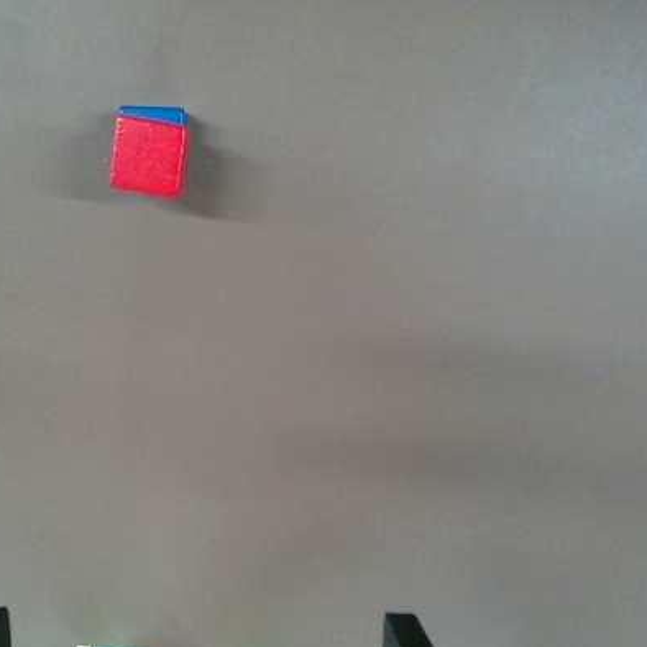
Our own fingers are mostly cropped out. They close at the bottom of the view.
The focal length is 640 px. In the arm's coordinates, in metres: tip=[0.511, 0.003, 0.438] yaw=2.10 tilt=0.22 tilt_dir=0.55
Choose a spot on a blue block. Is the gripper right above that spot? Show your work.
Blue block: at (155, 112)
Spot straight below the gripper: (225, 302)
Offset right in the picture ~ -0.051 m
Offset up in the picture ~ 0.157 m
Picture right, in the arm's axes = (cos(yaw), sin(yaw)) = (cos(2.10), sin(2.10)) = (-0.505, 0.863)
Picture up, in the arm's axes = (-sin(yaw), cos(yaw)) = (-0.863, -0.505)
Move = offset right * picture right + offset up * picture up = -0.051 * (-0.505, 0.863) + 0.157 * (-0.863, -0.505) = (-0.110, -0.123) m
Goal = tip + move = (0.511, 0.003) + (-0.110, -0.123) = (0.401, -0.120) m
Length of the move = sqrt((-0.110)**2 + (-0.123)**2) = 0.165 m
Lined up (within 0.02 m)? 0.165 >= 0.02, so no
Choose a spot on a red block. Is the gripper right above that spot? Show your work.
Red block: at (151, 156)
Spot straight below the gripper: (225, 302)
Offset right in the picture ~ -0.051 m
Offset up in the picture ~ 0.124 m
Picture right, in the arm's axes = (cos(yaw), sin(yaw)) = (cos(2.10), sin(2.10)) = (-0.505, 0.863)
Picture up, in the arm's axes = (-sin(yaw), cos(yaw)) = (-0.863, -0.505)
Move = offset right * picture right + offset up * picture up = -0.051 * (-0.505, 0.863) + 0.124 * (-0.863, -0.505) = (-0.081, -0.107) m
Goal = tip + move = (0.511, 0.003) + (-0.081, -0.107) = (0.430, -0.104) m
Length of the move = sqrt((-0.081)**2 + (-0.107)**2) = 0.134 m
Lined up (within 0.02 m)? 0.134 >= 0.02, so no
